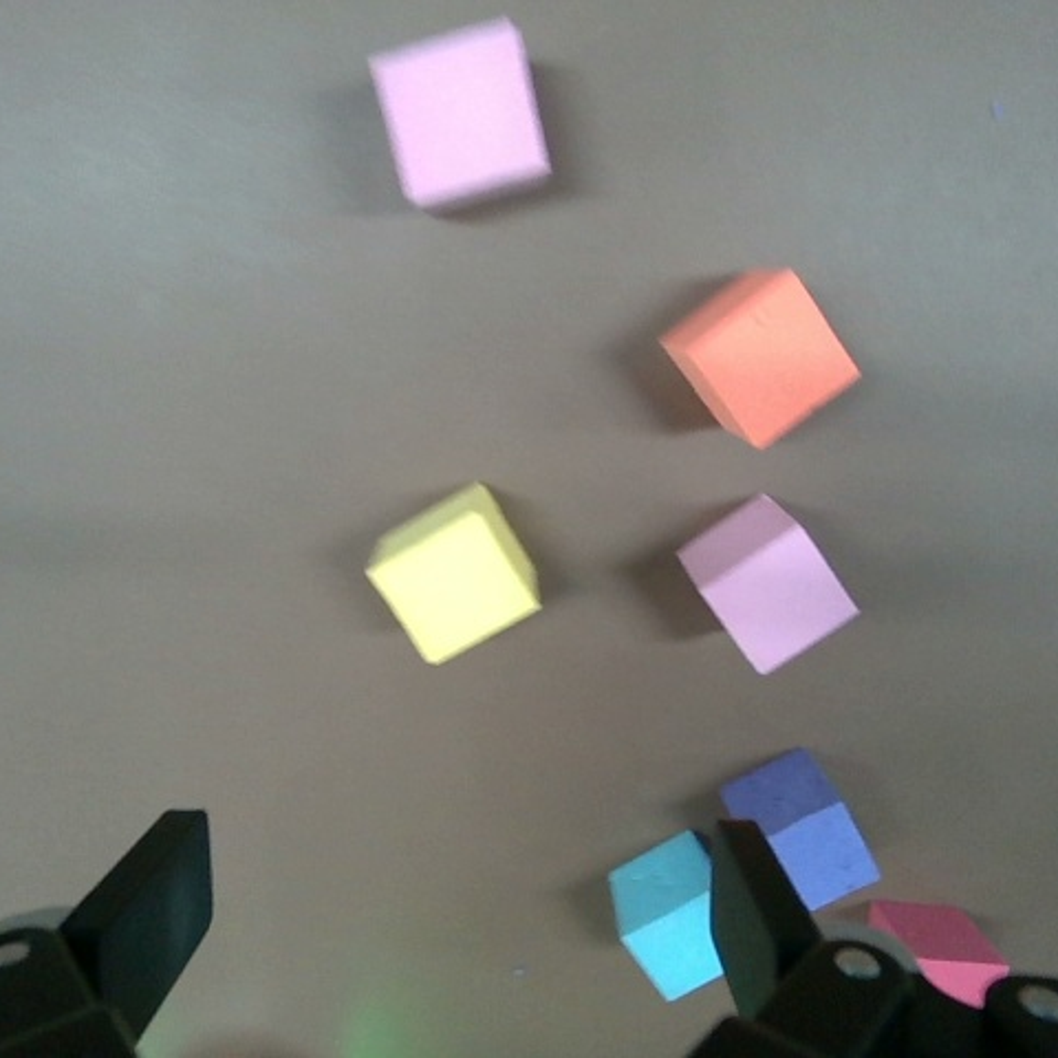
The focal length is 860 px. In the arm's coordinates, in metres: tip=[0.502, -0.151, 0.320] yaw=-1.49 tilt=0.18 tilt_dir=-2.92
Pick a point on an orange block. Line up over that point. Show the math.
Orange block: pixel (761, 353)
Going straight down, the gripper lands at: (480, 522)
Gap right in the picture ≈ 0.133 m
Gap up in the picture ≈ 0.080 m
Picture right, in the arm's axes = (cos(yaw), sin(yaw)) = (cos(-1.49), sin(-1.49)) = (0.081, -0.997)
Picture up, in the arm's axes = (-sin(yaw), cos(yaw)) = (0.997, 0.081)
Move = gap right * picture right + gap up * picture up = 0.133 * (0.081, -0.997) + 0.080 * (0.997, 0.081) = (0.091, -0.126) m
Goal = tip + move = (0.502, -0.151) + (0.091, -0.126) = (0.593, -0.277) m
Length of the move = sqrt(0.091^2 + (-0.126)^2) = 0.155 m
Lined up before moving (within 0.02 m)? 0.155 >= 0.02, so no
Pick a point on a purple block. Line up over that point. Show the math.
Purple block: pixel (757, 567)
Going straight down, the gripper lands at: (480, 522)
Gap right in the picture ≈ 0.137 m
Gap up in the picture ≈ -0.026 m
Picture right, in the arm's axes = (cos(yaw), sin(yaw)) = (cos(-1.49), sin(-1.49)) = (0.081, -0.997)
Picture up, in the arm's axes = (-sin(yaw), cos(yaw)) = (0.997, 0.081)
Move = gap right * picture right + gap up * picture up = 0.137 * (0.081, -0.997) + (-0.026) * (0.997, 0.081) = (-0.015, -0.139) m
Goal = tip + move = (0.502, -0.151) + (-0.015, -0.139) = (0.487, -0.290) m
Length of the move = sqrt((-0.015)^2 + (-0.139)^2) = 0.140 m
Lined up before moving (within 0.02 m)? 0.140 >= 0.02, so no
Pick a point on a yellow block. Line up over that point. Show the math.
Yellow block: pixel (452, 571)
Going straight down, the gripper lands at: (480, 522)
Gap right in the picture ≈ -0.015 m
Gap up in the picture ≈ -0.025 m
Picture right, in the arm's axes = (cos(yaw), sin(yaw)) = (cos(-1.49), sin(-1.49)) = (0.081, -0.997)
Picture up, in the arm's axes = (-sin(yaw), cos(yaw)) = (0.997, 0.081)
Move = gap right * picture right + gap up * picture up = -0.015 * (0.081, -0.997) + (-0.025) * (0.997, 0.081) = (-0.026, 0.013) m
Goal = tip + move = (0.502, -0.151) + (-0.026, 0.013) = (0.476, -0.138) m
Length of the move = sqrt((-0.026)^2 + 0.013^2) = 0.029 m
Lined up before moving (within 0.02 m)? 0.029 >= 0.02, so no
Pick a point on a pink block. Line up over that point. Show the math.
Pink block: pixel (452, 89)
Going straight down, the gripper lands at: (480, 522)
Gap right in the picture ≈ -0.007 m
Gap up in the picture ≈ 0.192 m
Picture right, in the arm's axes = (cos(yaw), sin(yaw)) = (cos(-1.49), sin(-1.49)) = (0.081, -0.997)
Picture up, in the arm's axes = (-sin(yaw), cos(yaw)) = (0.997, 0.081)
Move = gap right * picture right + gap up * picture up = -0.007 * (0.081, -0.997) + 0.192 * (0.997, 0.081) = (0.191, 0.023) m
Goal = tip + move = (0.502, -0.151) + (0.191, 0.023) = (0.693, -0.128) m
Length of the move = sqrt(0.191^2 + 0.023^2) = 0.192 m
Lined up before moving (within 0.02 m)? 0.192 >= 0.02, so no
